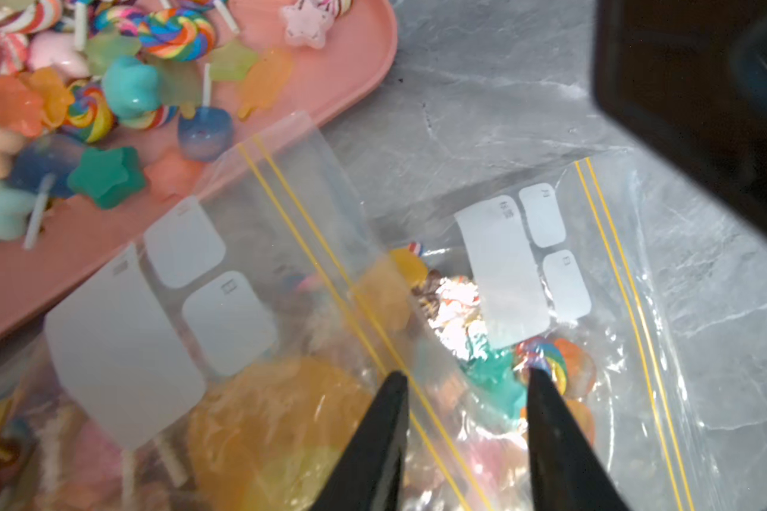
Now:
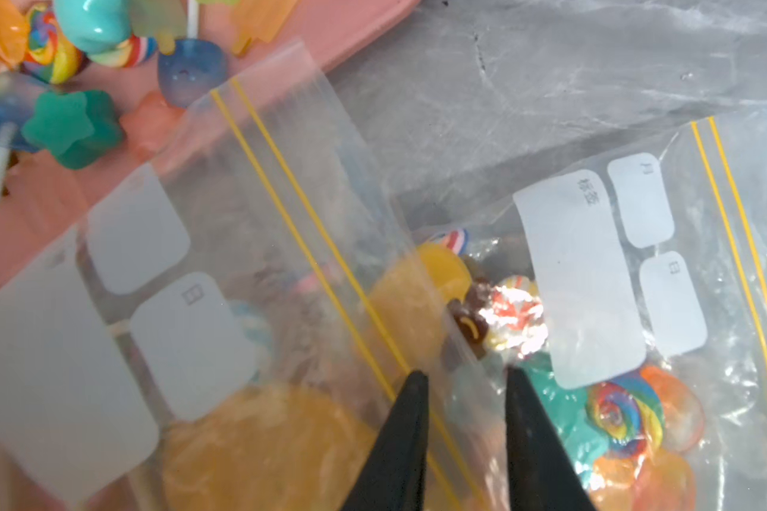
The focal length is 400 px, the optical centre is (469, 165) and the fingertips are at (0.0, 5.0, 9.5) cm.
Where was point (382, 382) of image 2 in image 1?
[367, 347]
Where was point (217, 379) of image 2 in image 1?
[247, 346]
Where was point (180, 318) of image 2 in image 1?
[220, 303]
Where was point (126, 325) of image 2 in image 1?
[179, 310]
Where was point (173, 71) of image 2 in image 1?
[192, 131]
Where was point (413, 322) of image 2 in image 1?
[388, 304]
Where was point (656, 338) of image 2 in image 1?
[556, 311]
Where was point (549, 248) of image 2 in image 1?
[481, 249]
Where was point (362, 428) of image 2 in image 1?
[351, 379]
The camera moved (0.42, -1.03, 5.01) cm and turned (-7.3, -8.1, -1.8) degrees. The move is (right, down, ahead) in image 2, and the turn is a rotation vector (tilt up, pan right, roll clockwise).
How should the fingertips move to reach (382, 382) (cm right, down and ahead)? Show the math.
In image 1: (367, 347)
Lens distortion: small
Corrected for the turn = (367, 347) rotated by (7.3, 8.1, 1.8) degrees = (424, 283)
Parallax in y = 283 - 382 = -99 px
Pixels from centre = 283 - 165 = 118 px
Depth = (focal length * move down - pixels from centre * move ahead) / parallax = (400 * (-1.03) - 118 * 5.01) / (-99) = (-412 - 591.18) / (-99) = -1003.18 / (-99) = 10.1 cm
Right of the camera ~ -2.2 cm
Down from the camera ~ 5.1 cm
Offset = (right, down, depth) - fingertips = (-2.2, 5.1, 10.1) - (0.0, 5.0, 9.5) = (-2.2, 0.1, 0.6) cm
Is that point where the fingertips would close? maybe
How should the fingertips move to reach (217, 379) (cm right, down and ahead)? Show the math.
In image 1: (247, 346)
Lens distortion: small
Corrected for the turn = (247, 346) rotated by (7.3, 8.1, 1.8) degrees = (320, 273)
Parallax in y = 273 - 379 = -106 px
Pixels from centre = 273 - 165 = 108 px
Depth = (focal length * move down - pixels from centre * move ahead) / parallax = (400 * (-1.03) - 108 * 5.01) / (-106) = (-412 - 541.08) / (-106) = -953.08 / (-106) = 9.0 cm
Right of the camera ~ -5.7 cm
Down from the camera ~ 4.5 cm
Offset = (right, down, depth) - fingertips = (-5.7, 4.5, 9.0) - (0.0, 5.0, 9.5) = (-5.7, -0.5, -0.5) cm
Is that point where the fingertips would close? no
